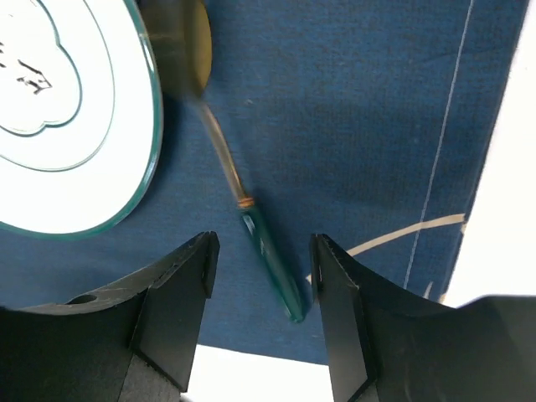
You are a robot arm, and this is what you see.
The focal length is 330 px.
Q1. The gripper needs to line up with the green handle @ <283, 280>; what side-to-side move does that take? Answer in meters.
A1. 0.010 m to the right, approximately.

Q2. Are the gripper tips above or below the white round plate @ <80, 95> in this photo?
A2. In the photo, the gripper tips are below the white round plate @ <80, 95>.

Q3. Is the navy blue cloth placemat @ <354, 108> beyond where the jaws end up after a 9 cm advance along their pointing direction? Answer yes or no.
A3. no

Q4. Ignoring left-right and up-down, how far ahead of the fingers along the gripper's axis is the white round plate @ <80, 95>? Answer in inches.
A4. The white round plate @ <80, 95>: 2.6 in.

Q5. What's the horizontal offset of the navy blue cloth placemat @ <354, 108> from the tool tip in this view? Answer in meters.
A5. 0.042 m to the right.

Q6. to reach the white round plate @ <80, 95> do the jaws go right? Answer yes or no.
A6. no

